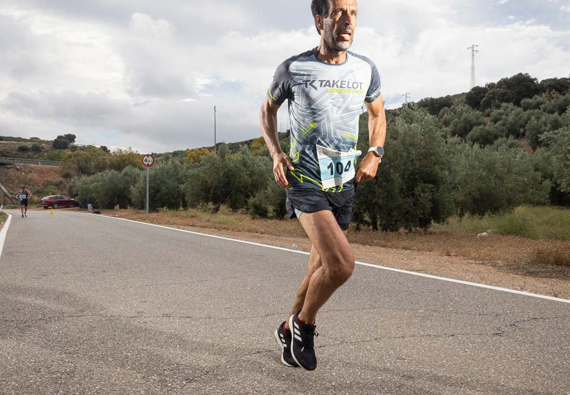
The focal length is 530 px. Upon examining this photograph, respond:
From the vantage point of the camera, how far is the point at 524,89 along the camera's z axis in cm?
7832

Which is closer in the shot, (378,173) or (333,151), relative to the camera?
(333,151)

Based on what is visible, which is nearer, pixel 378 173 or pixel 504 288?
pixel 504 288

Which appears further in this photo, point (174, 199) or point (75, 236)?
point (174, 199)

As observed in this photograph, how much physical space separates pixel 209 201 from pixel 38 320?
92.7ft

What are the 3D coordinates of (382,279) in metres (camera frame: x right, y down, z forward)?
(1.33, 1.12, 7.27)

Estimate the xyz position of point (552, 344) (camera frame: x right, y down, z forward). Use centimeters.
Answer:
(204, 112, 409)

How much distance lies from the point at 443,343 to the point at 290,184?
1.85 meters

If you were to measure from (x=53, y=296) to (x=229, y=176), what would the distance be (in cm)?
2665

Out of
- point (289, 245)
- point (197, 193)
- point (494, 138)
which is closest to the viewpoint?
point (289, 245)

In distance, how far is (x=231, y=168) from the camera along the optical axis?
105 ft

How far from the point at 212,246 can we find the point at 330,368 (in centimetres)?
840

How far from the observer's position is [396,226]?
16.7 metres

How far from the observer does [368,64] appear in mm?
3406

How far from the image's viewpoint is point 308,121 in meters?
3.21

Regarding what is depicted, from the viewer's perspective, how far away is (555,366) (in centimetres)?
355

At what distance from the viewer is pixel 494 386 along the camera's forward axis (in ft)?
10.3

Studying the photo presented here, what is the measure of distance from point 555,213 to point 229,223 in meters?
16.9

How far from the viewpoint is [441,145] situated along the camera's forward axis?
637 inches

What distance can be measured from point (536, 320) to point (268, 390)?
3.02 m

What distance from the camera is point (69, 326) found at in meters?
4.47

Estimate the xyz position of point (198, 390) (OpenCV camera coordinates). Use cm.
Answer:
(-49, 109, 300)

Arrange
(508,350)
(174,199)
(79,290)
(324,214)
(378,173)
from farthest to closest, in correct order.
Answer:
(174,199), (378,173), (79,290), (508,350), (324,214)
